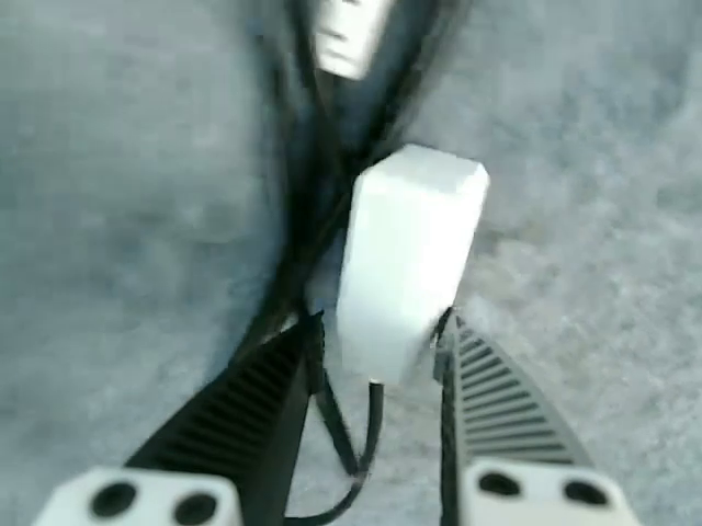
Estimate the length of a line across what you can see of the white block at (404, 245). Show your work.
Real span ≈ 6.4 cm
Edge pixels: (368, 377), (431, 149)
Span in the image = √((431 - 368)² + (377 - 149)²) = 237 px
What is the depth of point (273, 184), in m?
0.137
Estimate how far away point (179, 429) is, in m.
0.088
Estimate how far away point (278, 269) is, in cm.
14.8
